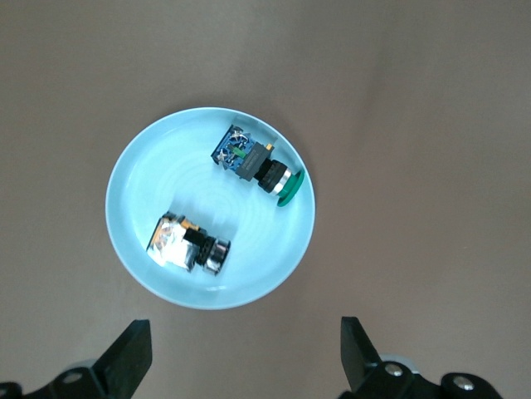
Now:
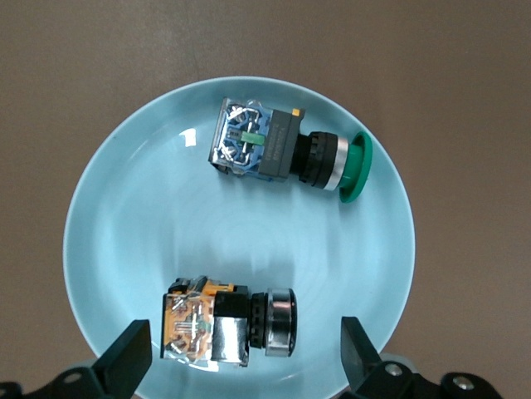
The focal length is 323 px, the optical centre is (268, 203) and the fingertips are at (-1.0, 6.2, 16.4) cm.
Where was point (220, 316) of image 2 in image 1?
[186, 240]
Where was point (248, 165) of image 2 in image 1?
[231, 166]
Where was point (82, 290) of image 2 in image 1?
[113, 199]
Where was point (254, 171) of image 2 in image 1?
[233, 171]
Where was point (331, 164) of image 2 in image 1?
[277, 181]
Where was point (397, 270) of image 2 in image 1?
[294, 253]
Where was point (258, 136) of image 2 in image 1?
[242, 153]
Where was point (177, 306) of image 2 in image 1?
[164, 226]
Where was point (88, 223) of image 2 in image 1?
[129, 162]
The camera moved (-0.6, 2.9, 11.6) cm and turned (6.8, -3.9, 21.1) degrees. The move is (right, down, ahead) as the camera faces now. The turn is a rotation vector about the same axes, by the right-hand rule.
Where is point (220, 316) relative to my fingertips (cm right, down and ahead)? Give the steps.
In image 1: (186, 240)
Lens distortion: small
With the camera's turn undone = (186, 240) rotated by (-6.8, 3.9, -21.1) degrees = (233, 302)
Shift in y = 302 − 316 = -14 px
Pixels from centre = 302 − 203 = 99 px
Depth = (focal length × move down − pixels from centre × move ahead) / shift = (323 × 2.9 − 99 × 11.6) / (-14) = (936.7 − 1148.4) / (-14) = -211.7 / (-14) = 15.1 cm
Right of the camera = (x − centre x) × depth / focal length = (220 − 268) × 15.1 / 323 = -2.2 cm
Down from the camera = (y − centre y) × depth / focal length = (316 − 203) × 15.1 / 323 = 5.3 cm
Offset = (right, down, depth) − fingertips = (-2.2, 5.3, 15.1) − (-1.0, 6.2, 16.4) = (-1.2, -0.9, -1.3) cm
Is that point where the fingertips would close? yes
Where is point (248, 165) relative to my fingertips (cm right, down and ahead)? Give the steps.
In image 1: (231, 166)
Lens distortion: small
With the camera's turn undone = (231, 166) rotated by (-6.8, 3.9, -21.1) degrees = (249, 215)
Shift in y = 215 − 165 = 50 px
Pixels from centre = 215 − 203 = 12 px
Depth = (focal length × move down − pixels from centre × move ahead) / shift = (323 × 2.9 − 12 × 11.6) / 50 = (936.7 − 139.2) / 50 = 797.5 / 50 = 15.9 cm
Right of the camera = (x − centre x) × depth / focal length = (248 − 268) × 15.9 / 323 = -1.0 cm
Down from the camera = (y − centre y) × depth / focal length = (165 − 203) × 15.9 / 323 = -1.9 cm
Offset = (right, down, depth) − fingertips = (-1.0, -1.9, 15.9) − (-1.0, 6.2, 16.4) = (0.0, -8.1, -0.5) cm
Is that point where the fingertips would close? no
